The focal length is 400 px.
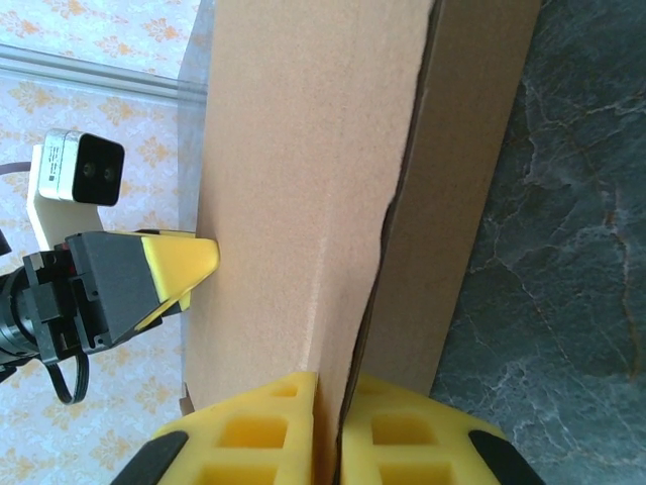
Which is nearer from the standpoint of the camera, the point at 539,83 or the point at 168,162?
the point at 539,83

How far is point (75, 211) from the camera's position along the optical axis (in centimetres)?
24.3

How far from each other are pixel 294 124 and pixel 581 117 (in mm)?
82

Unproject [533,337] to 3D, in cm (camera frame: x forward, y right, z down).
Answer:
(10.5, 5.6, 2.7)

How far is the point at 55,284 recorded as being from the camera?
20.4cm

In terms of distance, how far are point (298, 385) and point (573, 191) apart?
3.16 inches

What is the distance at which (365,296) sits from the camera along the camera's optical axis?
7.1 cm

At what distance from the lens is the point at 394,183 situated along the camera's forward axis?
0.230 ft

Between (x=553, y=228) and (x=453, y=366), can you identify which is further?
(x=453, y=366)

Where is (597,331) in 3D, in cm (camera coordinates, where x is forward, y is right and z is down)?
(9.2, 6.3, 2.2)

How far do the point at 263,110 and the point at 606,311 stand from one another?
13.2 centimetres

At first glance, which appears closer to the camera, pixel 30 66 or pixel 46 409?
pixel 46 409

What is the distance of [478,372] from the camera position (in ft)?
0.397

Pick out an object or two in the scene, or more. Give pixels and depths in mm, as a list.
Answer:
- paper box (294, 152): 131 mm

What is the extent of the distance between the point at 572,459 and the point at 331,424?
66mm

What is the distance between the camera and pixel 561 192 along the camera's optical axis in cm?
9.9

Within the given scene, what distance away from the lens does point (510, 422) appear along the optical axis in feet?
0.365

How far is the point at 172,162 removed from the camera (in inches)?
28.75
